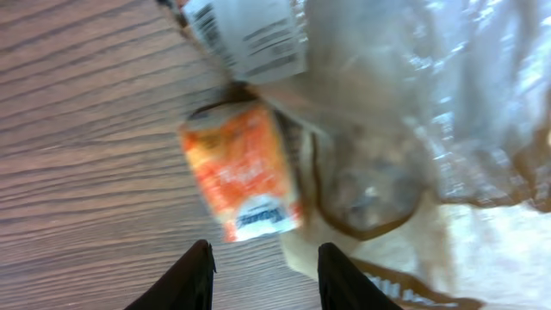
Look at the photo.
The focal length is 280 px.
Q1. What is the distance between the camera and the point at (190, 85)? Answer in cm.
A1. About 15.9 cm.

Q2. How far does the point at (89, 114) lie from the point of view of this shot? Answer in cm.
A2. About 16.1 cm.

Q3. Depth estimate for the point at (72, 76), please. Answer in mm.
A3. About 153 mm.

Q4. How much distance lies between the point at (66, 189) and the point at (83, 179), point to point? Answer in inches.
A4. About 0.5 in.

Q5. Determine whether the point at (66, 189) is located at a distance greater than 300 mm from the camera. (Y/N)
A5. N.

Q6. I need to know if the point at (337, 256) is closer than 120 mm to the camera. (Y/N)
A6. Y.

